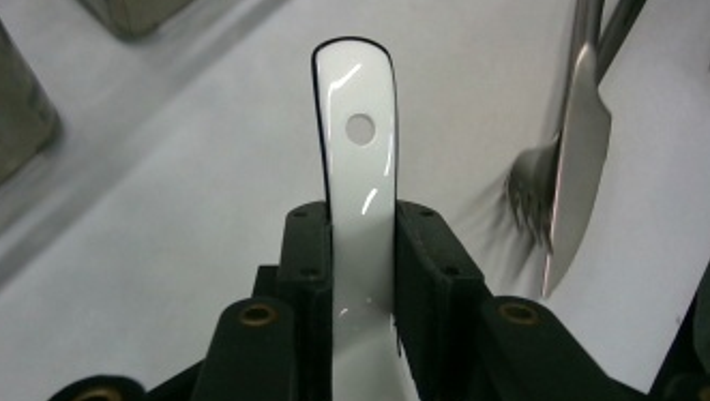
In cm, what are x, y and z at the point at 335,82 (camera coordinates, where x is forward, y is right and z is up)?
(8.5, -0.4, 2.1)

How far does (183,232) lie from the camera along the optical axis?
161 millimetres

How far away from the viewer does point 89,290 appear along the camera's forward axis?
0.480 feet

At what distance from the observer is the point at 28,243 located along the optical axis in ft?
0.473

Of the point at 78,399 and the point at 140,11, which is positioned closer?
the point at 78,399

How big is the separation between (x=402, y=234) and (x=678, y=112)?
0.781ft

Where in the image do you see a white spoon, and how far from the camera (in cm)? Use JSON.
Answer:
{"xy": [359, 217], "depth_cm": 8.7}

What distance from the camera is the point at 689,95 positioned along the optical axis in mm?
261

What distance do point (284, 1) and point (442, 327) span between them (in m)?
0.172

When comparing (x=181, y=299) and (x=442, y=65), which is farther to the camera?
(x=442, y=65)

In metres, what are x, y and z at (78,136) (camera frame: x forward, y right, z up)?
(0.158, -0.099, 0.023)

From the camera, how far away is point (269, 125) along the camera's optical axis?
182 mm

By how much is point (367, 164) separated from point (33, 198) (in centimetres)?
12.7

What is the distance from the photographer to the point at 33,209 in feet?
0.483

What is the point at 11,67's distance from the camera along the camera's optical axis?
0.370 ft

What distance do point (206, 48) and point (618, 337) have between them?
0.693ft

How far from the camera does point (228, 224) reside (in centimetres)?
16.7

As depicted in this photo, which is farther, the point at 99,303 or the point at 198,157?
the point at 198,157
